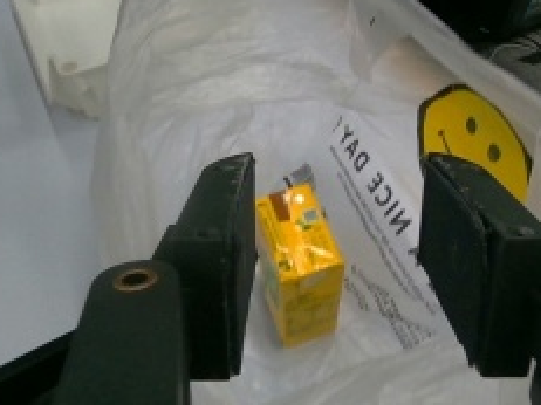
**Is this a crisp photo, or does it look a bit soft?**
It looks a bit soft and grainy, with fine details blurred.

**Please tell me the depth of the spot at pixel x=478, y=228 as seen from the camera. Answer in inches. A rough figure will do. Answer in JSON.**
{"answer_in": 3}

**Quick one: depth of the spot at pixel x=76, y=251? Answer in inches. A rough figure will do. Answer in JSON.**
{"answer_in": 17}

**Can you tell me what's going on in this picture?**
Two dark gripper jaws are positioned on either side of a small yellow carton that sits in a white plastic bag with printing on it.

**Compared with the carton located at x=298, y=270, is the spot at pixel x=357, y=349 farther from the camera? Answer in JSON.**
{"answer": true}

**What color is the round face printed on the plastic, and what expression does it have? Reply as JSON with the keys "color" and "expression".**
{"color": "yellow", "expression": "smiling"}

